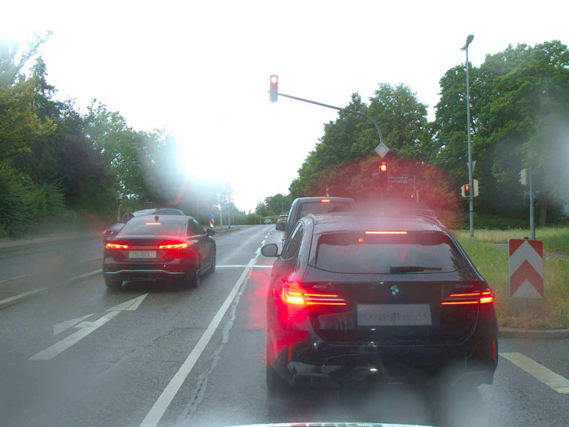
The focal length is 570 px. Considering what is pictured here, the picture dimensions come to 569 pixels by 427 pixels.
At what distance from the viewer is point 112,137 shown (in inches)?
2836

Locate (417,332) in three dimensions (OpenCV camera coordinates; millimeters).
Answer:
(966, 823, 4127)

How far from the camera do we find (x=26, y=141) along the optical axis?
29.6 m

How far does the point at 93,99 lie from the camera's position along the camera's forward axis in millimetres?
75348

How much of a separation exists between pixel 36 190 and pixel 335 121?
40.2 m

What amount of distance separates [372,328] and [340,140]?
2627 inches

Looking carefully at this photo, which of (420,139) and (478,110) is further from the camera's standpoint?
(420,139)

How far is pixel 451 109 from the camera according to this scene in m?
49.8

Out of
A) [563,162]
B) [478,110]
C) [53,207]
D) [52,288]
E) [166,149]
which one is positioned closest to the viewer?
[52,288]

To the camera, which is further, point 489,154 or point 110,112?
point 110,112

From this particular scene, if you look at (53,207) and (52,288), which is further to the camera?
(53,207)

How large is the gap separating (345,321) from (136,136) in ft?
230

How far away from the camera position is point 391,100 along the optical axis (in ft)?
195

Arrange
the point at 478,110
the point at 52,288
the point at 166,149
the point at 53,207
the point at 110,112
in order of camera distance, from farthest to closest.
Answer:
the point at 166,149
the point at 110,112
the point at 478,110
the point at 53,207
the point at 52,288

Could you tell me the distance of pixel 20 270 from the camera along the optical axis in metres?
15.3

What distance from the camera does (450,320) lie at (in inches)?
160

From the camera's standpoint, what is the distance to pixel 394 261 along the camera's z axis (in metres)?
4.14

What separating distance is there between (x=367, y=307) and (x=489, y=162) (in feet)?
166

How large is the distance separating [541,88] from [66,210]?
112 feet

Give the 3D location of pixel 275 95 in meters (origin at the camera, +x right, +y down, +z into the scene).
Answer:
(-0.29, -3.76, 19.28)

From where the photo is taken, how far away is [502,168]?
162 ft

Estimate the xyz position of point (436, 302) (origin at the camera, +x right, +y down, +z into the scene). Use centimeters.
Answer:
(110, 62, 412)

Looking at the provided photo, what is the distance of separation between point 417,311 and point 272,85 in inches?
623
